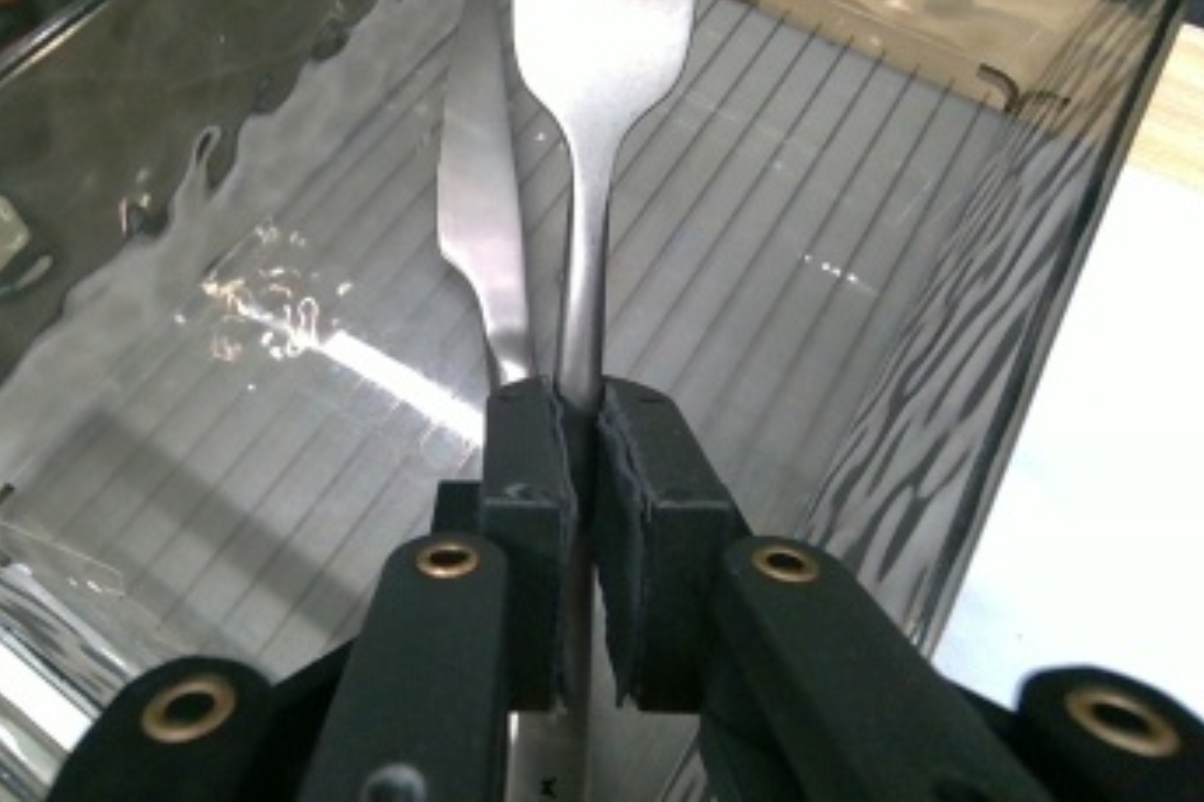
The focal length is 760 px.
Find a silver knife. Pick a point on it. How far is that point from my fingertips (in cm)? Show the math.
Where the fingertips would meet: at (556, 426), depth ≈ 11.2 cm
Silver knife: at (477, 215), depth ≈ 19.2 cm
Forward = object depth - fingertip depth = 19.2 - 11.2 = 8.0 cm
Right of the fingertips ≈ -1.3 cm
Down from the fingertips ≈ -4.8 cm
Total distance = √(forward² + right² + down²) = √(8.0² + (-1.3)² + (-4.8)²) = 9.4 cm
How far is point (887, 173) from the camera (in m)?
0.203
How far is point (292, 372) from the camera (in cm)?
17.9
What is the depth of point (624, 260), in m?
0.192
